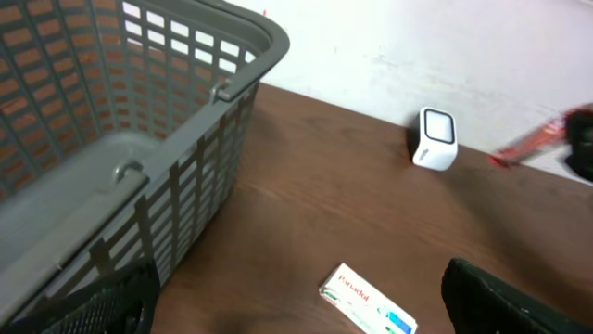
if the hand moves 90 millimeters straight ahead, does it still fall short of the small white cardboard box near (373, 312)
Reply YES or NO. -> YES
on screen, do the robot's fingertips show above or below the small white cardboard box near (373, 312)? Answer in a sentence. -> In the photo, the robot's fingertips are above the small white cardboard box near (373, 312).
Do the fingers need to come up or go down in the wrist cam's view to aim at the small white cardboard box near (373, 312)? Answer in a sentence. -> Shift down.
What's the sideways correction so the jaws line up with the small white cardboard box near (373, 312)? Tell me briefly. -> 99 millimeters to the right or so.
